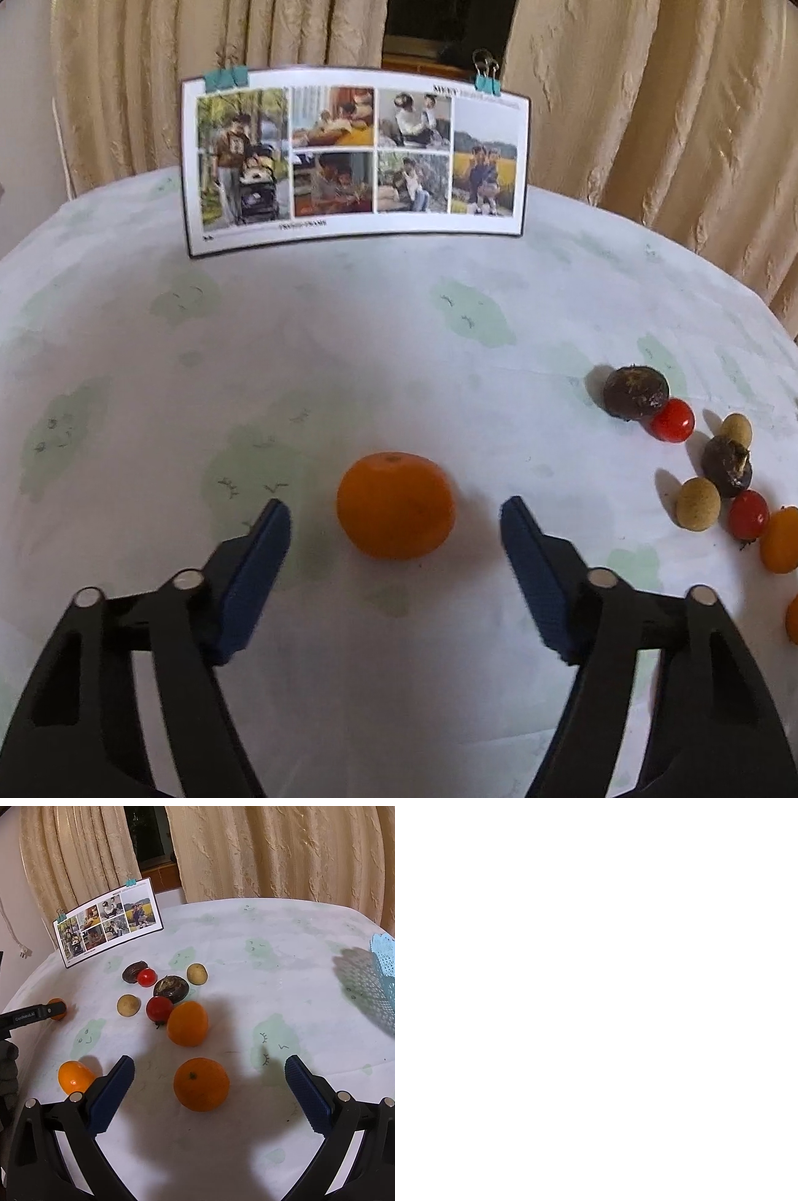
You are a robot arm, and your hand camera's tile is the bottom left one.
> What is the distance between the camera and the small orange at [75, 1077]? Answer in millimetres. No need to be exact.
I'd estimate 130 millimeters.
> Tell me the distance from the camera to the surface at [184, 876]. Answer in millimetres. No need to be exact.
Close to 560 millimeters.
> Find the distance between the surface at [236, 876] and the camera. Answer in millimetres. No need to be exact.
The surface at [236, 876] sits about 515 millimeters away.
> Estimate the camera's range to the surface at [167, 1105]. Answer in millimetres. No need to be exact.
Its depth is about 131 millimeters.
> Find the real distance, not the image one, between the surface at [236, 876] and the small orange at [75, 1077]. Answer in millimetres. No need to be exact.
About 670 millimeters.
